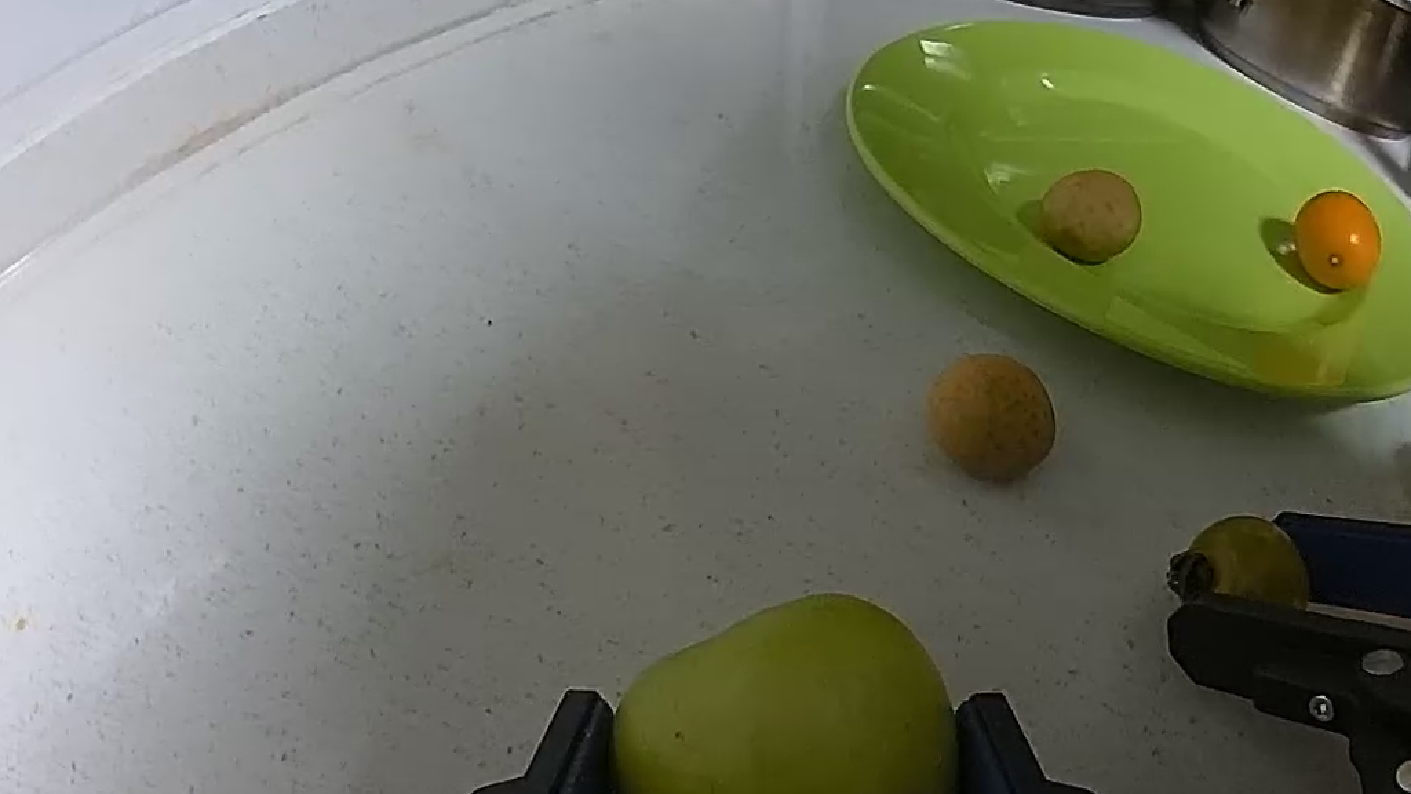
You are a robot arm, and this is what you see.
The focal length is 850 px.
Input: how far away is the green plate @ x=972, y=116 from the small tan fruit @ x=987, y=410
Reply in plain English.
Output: That's roughly 16 cm.
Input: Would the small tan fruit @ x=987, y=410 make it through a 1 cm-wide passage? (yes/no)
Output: No.
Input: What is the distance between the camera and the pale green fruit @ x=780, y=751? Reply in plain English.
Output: 10 cm.
